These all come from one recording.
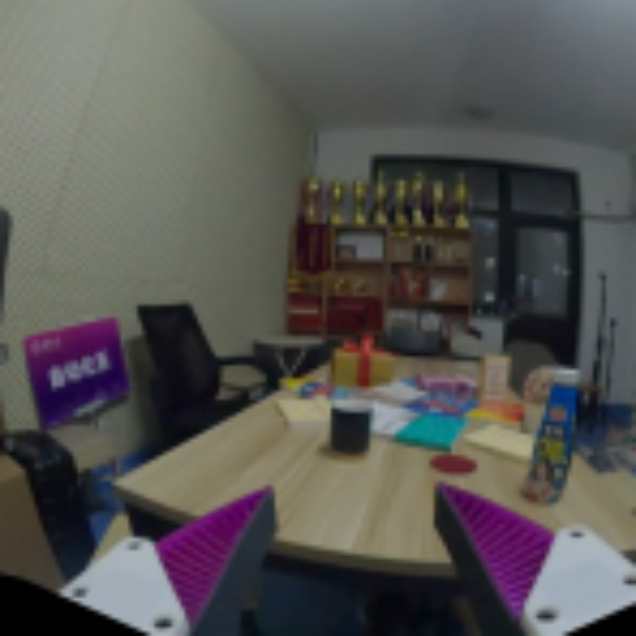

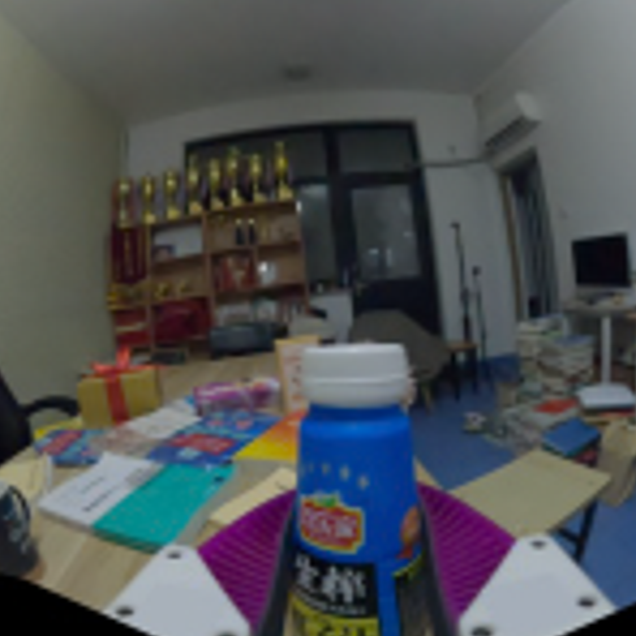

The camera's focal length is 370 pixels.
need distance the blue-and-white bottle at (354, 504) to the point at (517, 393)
about 2.44 meters
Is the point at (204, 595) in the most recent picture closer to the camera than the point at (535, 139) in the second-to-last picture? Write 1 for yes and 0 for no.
1
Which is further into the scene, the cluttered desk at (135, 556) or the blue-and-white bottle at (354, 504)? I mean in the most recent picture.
the cluttered desk
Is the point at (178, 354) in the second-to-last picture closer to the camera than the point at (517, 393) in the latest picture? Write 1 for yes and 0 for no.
1
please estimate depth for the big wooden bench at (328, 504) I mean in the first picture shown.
about 0.49 meters
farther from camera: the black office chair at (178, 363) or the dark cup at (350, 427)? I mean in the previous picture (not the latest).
the black office chair
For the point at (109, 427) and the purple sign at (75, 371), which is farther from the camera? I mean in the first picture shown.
the point at (109, 427)
